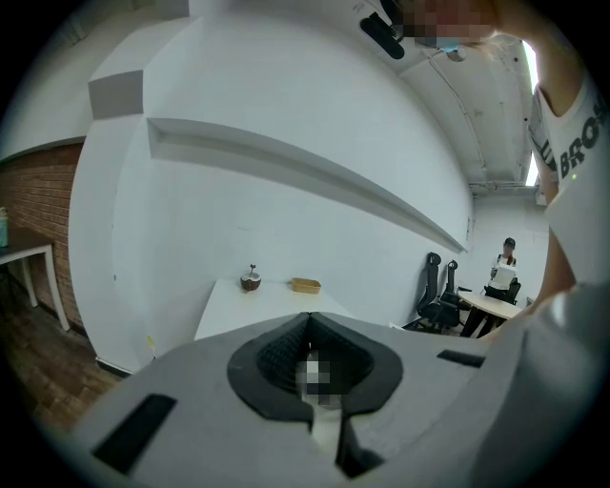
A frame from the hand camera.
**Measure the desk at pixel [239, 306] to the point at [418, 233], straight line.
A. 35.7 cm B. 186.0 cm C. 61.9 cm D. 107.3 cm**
B

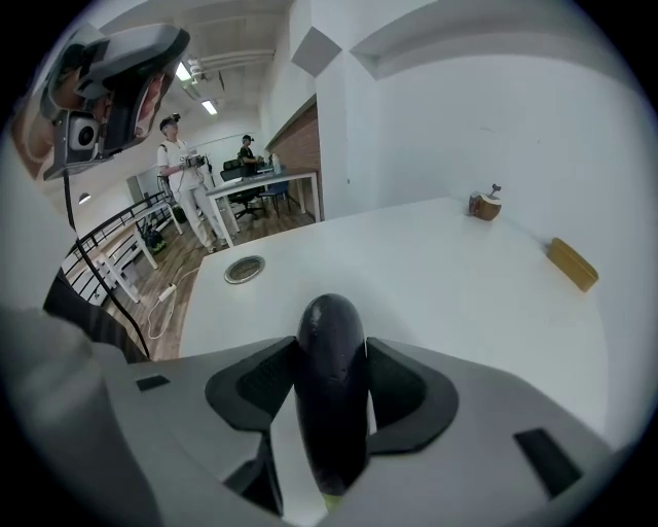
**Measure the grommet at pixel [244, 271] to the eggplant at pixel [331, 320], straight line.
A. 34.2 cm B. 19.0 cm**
B

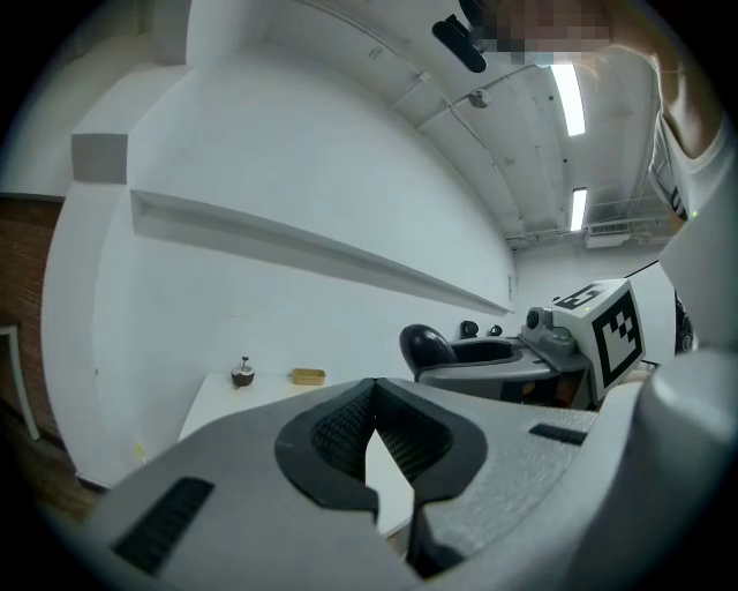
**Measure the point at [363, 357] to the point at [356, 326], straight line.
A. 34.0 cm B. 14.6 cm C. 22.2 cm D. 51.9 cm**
C

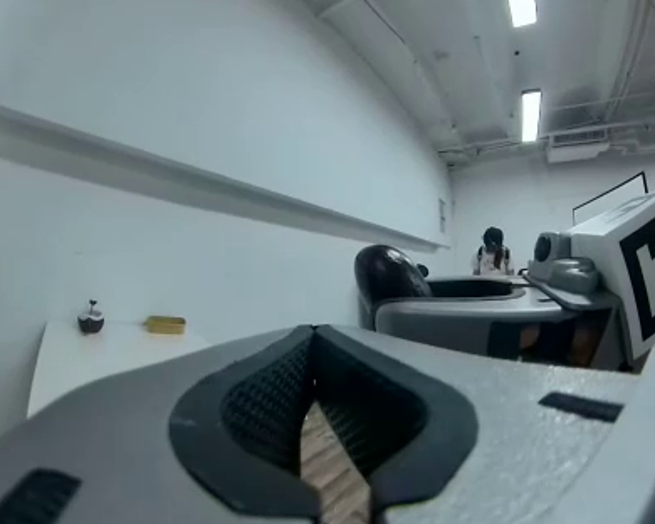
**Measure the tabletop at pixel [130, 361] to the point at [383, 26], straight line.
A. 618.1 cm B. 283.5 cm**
B

